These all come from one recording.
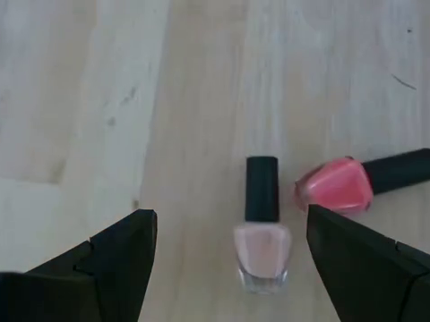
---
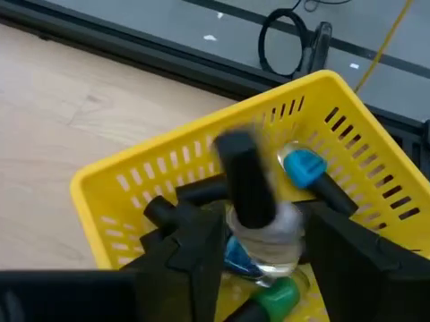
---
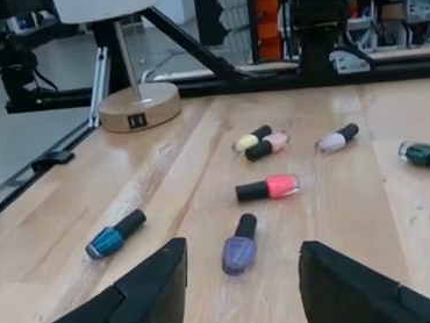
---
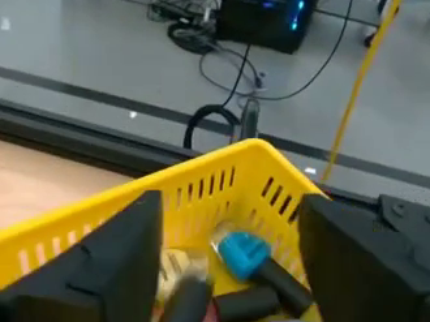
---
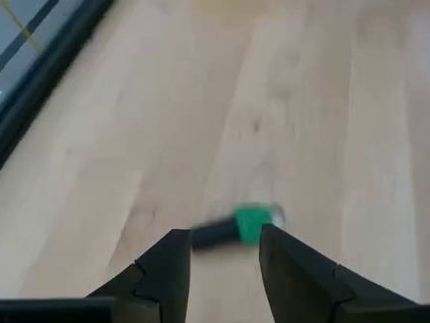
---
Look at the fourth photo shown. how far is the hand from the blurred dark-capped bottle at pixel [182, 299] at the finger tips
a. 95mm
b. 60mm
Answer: a.
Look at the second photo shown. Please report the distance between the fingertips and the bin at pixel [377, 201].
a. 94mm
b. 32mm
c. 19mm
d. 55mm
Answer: a.
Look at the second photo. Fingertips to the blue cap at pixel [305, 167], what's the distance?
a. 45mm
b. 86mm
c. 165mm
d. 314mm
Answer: b.
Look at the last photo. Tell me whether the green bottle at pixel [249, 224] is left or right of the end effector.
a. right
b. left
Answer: a.
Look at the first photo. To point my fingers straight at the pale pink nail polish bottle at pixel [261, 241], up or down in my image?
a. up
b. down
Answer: b.
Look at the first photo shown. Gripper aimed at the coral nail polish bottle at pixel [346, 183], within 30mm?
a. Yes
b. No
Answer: b.
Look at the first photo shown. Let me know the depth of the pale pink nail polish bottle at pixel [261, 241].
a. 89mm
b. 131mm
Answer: b.
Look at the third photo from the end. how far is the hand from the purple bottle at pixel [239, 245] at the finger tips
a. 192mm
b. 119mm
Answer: a.
